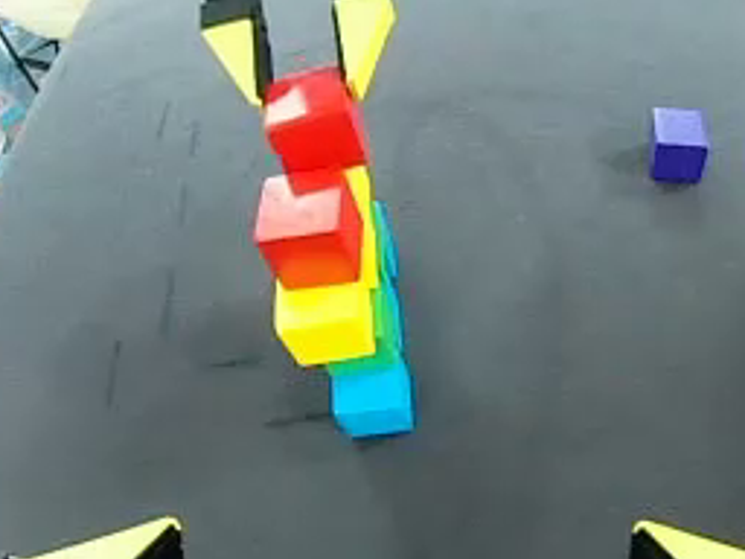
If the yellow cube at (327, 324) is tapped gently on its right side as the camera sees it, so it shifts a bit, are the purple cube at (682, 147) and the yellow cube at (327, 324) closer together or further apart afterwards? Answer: further apart
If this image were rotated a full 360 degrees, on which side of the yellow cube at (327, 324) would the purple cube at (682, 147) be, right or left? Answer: right
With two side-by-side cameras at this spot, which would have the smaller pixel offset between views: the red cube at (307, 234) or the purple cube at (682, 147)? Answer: the purple cube
